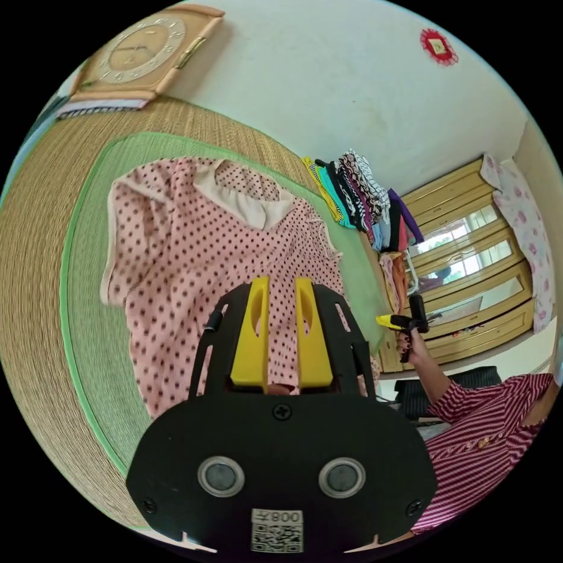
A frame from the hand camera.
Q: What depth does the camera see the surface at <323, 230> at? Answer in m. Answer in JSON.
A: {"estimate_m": 0.622}
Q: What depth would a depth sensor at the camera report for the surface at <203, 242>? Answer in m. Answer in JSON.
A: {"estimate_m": 0.280}
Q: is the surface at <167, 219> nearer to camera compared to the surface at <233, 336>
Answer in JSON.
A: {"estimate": false}
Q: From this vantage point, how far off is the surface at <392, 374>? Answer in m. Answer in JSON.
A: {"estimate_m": 1.685}
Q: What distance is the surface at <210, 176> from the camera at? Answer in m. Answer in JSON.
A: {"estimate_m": 0.331}
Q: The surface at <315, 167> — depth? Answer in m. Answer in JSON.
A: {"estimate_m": 0.791}
